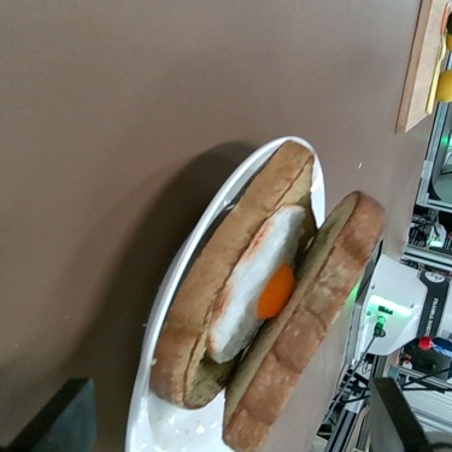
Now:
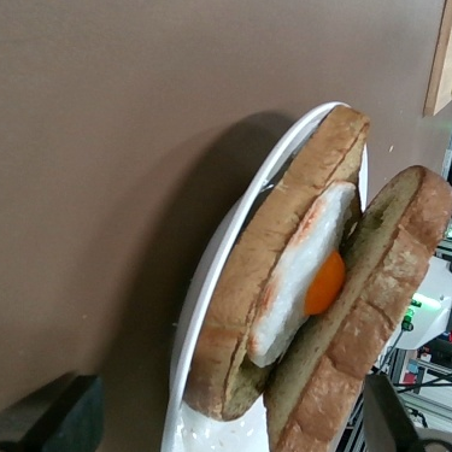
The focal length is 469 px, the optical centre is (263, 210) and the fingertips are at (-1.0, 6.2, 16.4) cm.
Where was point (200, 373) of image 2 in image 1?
[164, 365]
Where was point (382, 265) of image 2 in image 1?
[319, 277]
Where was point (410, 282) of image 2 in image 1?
[341, 292]
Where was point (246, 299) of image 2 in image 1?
[204, 304]
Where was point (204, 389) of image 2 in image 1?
[167, 380]
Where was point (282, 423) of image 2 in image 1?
[233, 409]
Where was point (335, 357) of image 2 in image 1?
[279, 354]
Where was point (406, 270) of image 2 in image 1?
[339, 281]
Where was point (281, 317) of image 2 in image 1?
[235, 320]
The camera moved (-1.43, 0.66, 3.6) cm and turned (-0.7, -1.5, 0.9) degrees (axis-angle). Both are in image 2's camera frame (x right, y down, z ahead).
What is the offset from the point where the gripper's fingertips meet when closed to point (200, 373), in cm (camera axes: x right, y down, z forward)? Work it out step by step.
Same point in image 1: (164, 365)
Lens distortion: small
Without the rotation = (164, 365) rotated by (0.7, 1.5, -0.9) degrees = (179, 359)
Parallax in x = 179 - 200 = -21 px
Pixels from centre = 179 - 263 = -84 px
Depth = (focal length · move right - pixels from centre · move ahead) / parallax = (469 · (-1.43) - (-84) · 3.6) / (-21) = (-670.67 - (-302.4)) / (-21) = -368.27 / (-21) = 17.5 cm
Right of the camera = (x - centre x) · depth / focal length = (200 - 263) · 17.5 / 469 = -2.4 cm
Down from the camera = (y - centre y) · depth / focal length = (373 - 210) · 17.5 / 469 = 6.1 cm
Offset = (right, down, depth) - fingertips = (-2.4, 6.1, 17.5) - (-1.0, 6.2, 16.4) = (-1.4, -0.1, 1.1) cm
Between the fingers? maybe
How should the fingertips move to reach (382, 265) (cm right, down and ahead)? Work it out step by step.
Same point in image 1: (319, 277)
Lens distortion: small
Without the rotation = (319, 277) rotated by (0.7, 1.5, -0.9) degrees = (332, 270)
Parallax in x = 332 - 382 = -50 px
Pixels from centre = 332 - 263 = 69 px
Depth = (focal length · move right - pixels from centre · move ahead) / parallax = (469 · (-1.43) - 69 · 3.6) / (-50) = (-670.67 - 248.4) / (-50) = -919.07 / (-50) = 18.4 cm
Right of the camera = (x - centre x) · depth / focal length = (382 - 263) · 18.4 / 469 = 4.7 cm
Down from the camera = (y - centre y) · depth / focal length = (265 - 210) · 18.4 / 469 = 2.2 cm
Offset = (right, down, depth) - fingertips = (4.7, 2.2, 18.4) - (-1.0, 6.2, 16.4) = (5.7, -4.0, 2.0) cm
Between the fingers? no
